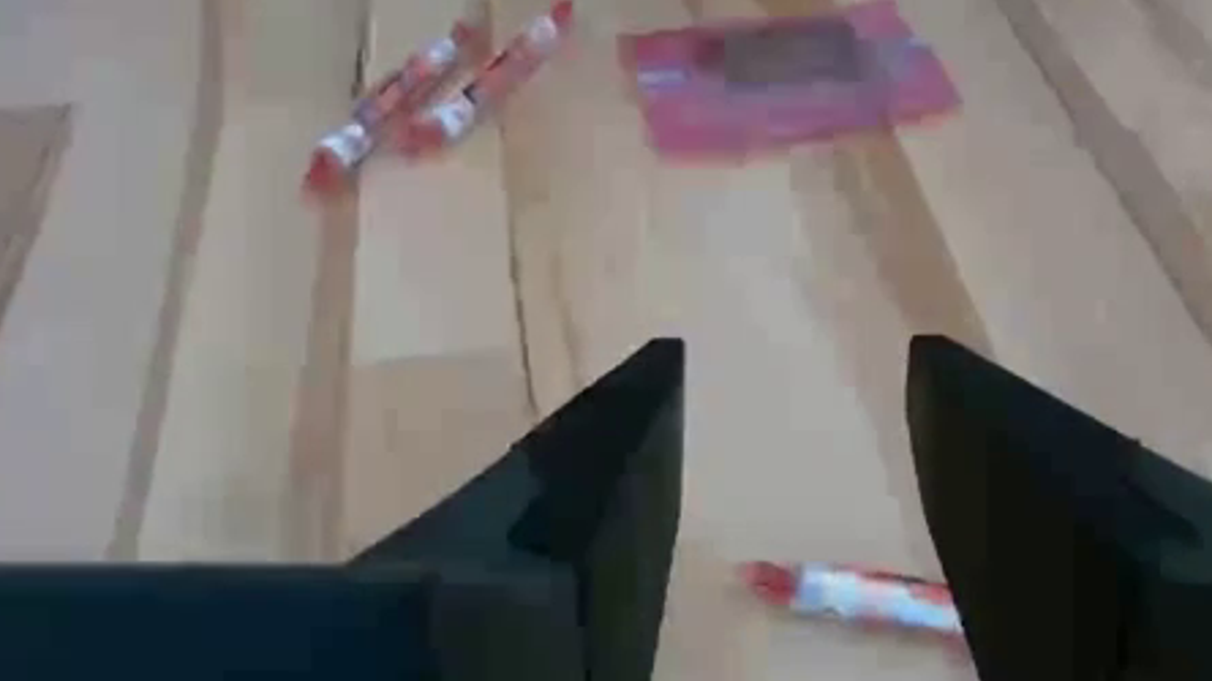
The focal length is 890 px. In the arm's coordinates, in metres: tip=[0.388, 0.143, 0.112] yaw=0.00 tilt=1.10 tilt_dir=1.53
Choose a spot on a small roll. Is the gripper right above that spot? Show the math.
Small roll: pixel (848, 597)
Going straight down, the gripper lands at: (735, 665)
Error right in the image ~ 0.025 m
Error up in the image ~ 0.013 m
Image right, in the arm's axes = (cos(yaw), sin(yaw)) = (cos(0.00), sin(0.00)) = (1.000, 0.000)
Image up, in the arm's axes = (-sin(yaw), cos(yaw)) = (0.000, 1.000)
Move = error right * image right + error up * image up = 0.025 * (1.000, 0.000) + 0.013 * (0.000, 1.000) = (0.025, 0.013) m
New position = tip + move = (0.388, 0.143) + (0.025, 0.013) = (0.413, 0.156) m
Length of the move = sqrt(0.025**2 + 0.013**2) = 0.028 m
Lined up (within 0.02 m)? 0.028 >= 0.02, so no
